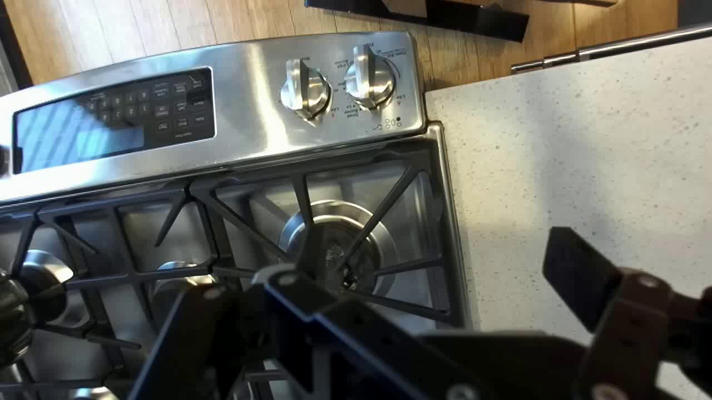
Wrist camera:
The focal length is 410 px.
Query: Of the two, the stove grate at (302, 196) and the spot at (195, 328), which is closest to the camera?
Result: the spot at (195, 328)
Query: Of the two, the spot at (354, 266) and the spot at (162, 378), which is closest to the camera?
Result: the spot at (162, 378)
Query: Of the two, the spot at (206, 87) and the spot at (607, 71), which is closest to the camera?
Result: the spot at (607, 71)
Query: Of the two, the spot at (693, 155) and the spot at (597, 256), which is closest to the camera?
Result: the spot at (597, 256)
